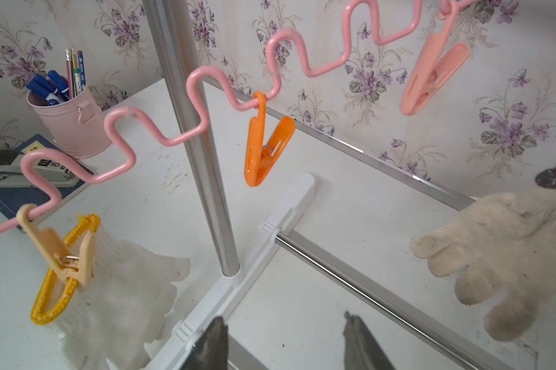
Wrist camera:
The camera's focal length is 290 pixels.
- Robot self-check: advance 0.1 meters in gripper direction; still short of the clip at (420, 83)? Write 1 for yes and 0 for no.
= 1
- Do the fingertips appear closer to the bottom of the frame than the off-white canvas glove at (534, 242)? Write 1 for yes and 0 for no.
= 1
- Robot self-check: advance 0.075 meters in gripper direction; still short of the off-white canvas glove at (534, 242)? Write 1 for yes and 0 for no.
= 1
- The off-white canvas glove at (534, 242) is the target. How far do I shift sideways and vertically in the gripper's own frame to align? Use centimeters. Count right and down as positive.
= +21.5, +7.6
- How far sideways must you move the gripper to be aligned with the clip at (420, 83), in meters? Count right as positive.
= +0.100
